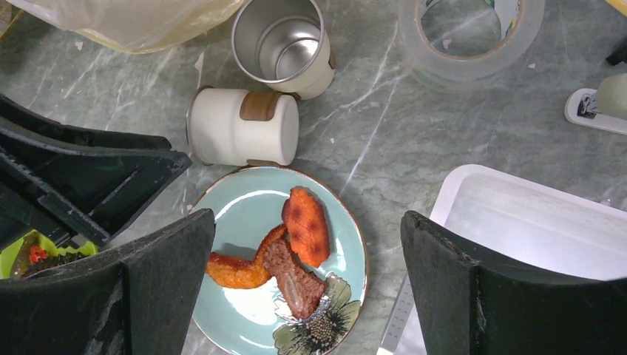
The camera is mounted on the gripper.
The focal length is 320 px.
If this image were projected onto a see-through screen, is the tape roll at pixel 449,73 on the left or right for viewers on the projector's side?
A: right B: left

A

If you ran np.fliplr on the photo, which side would the tape roll at pixel 449,73 appear on, right or left?
A: left B: right

A

